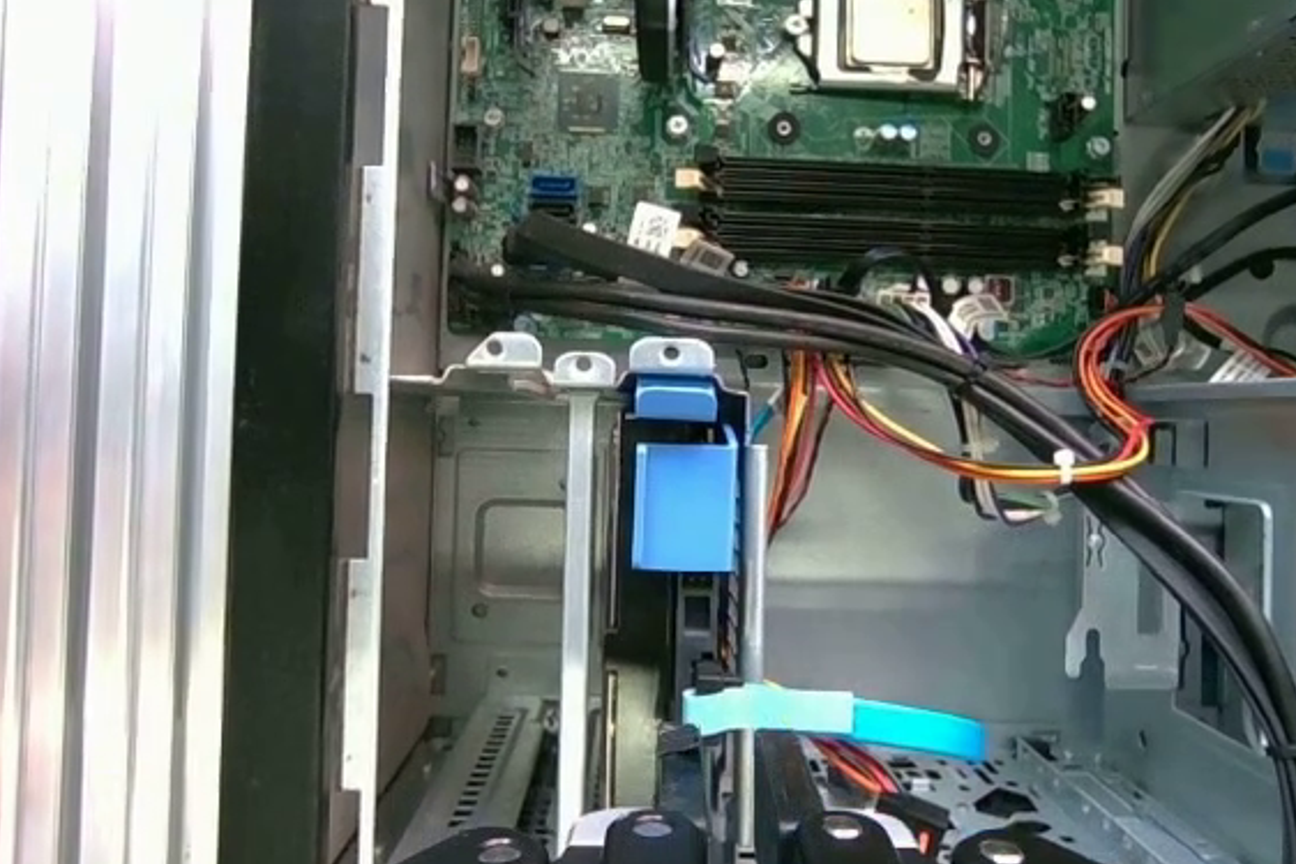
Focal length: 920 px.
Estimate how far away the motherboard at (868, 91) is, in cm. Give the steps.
True span ≈ 24.6 cm
Edge pixels: (456, 89), (1115, 93)
Apparent span = √((1115 − 456)² + (93 − 89)²) = 659 px
Distance from the camera = focal length × true span ÷ apparent span = 920 × 24.6 ÷ 659 = 34.3 cm
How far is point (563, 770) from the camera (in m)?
0.189
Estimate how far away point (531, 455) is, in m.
0.340
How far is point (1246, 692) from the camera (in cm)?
22.3
